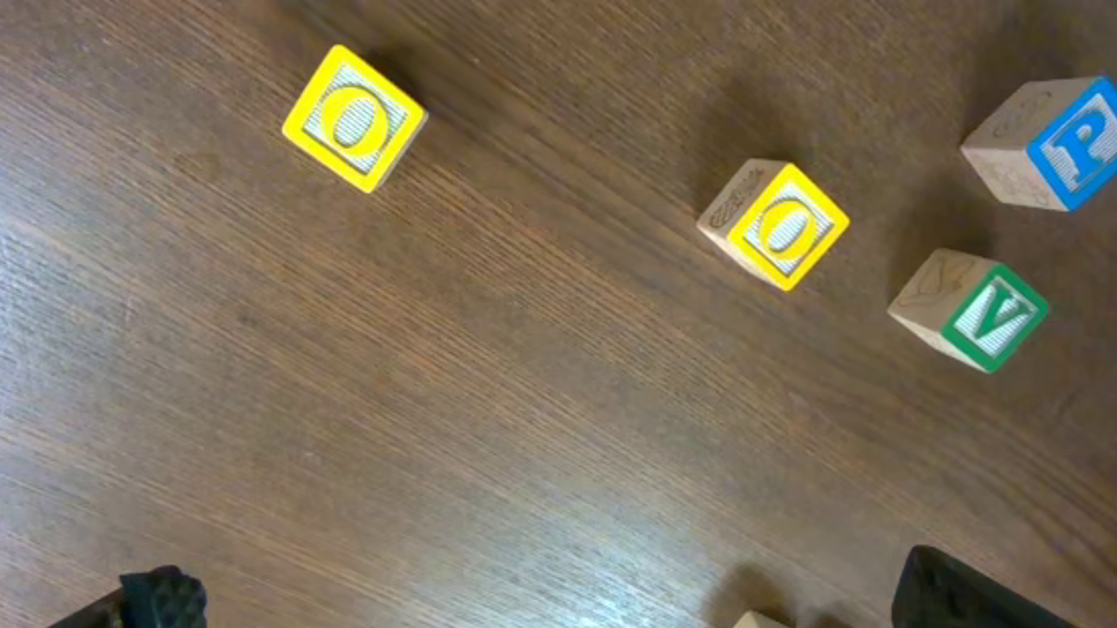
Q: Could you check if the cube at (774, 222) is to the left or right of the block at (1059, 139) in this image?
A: left
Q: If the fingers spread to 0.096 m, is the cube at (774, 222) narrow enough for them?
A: yes
